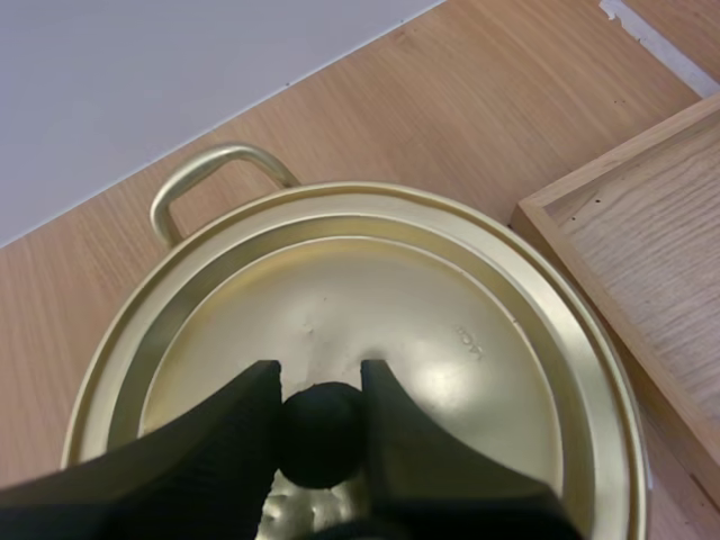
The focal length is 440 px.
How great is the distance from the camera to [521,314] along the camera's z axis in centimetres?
14.1

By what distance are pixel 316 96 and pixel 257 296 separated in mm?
161

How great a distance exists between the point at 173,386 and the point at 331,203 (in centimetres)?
8.3

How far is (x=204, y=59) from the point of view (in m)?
0.23

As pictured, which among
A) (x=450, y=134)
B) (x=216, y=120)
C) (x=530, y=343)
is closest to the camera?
(x=530, y=343)

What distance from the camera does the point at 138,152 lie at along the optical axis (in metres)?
0.26

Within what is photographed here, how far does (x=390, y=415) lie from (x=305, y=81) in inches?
9.52

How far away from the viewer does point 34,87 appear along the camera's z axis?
0.20 meters

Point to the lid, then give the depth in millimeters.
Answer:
(461, 326), 142 millimeters

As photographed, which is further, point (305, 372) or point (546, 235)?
point (546, 235)

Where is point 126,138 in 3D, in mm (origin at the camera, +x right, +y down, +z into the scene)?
(-139, -75, 249)

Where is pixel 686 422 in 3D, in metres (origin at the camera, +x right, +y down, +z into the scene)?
(0.120, 0.058, 0.163)

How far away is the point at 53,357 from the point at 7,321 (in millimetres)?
41

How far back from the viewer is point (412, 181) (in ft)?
0.79

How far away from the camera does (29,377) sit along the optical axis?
23.7 centimetres

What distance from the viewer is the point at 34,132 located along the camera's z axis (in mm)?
220

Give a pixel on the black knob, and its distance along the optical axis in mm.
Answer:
[323, 437], 109 mm

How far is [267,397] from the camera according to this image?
0.352 ft

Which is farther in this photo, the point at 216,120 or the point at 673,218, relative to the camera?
the point at 216,120
